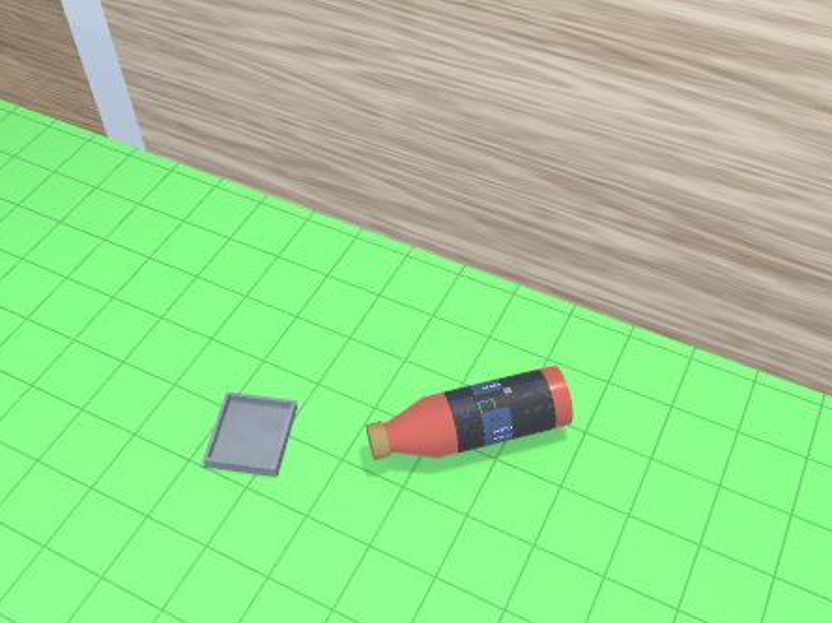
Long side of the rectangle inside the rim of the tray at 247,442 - 63 millimeters
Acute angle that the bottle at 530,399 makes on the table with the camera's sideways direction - 16°
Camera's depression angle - 51°
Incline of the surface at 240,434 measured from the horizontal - 0°
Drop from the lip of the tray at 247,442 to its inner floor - 9 millimeters
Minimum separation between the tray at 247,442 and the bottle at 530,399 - 69 millimeters
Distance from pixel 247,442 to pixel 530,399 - 240 millimeters
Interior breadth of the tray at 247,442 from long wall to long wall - 56 millimeters
